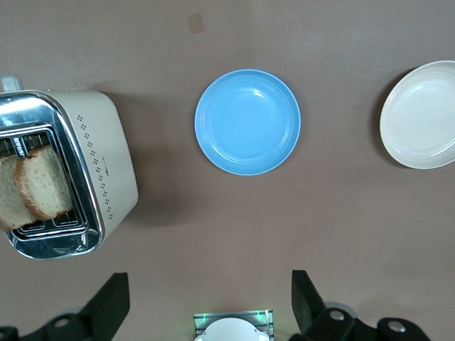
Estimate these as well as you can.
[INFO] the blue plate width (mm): 201
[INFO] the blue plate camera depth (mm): 530
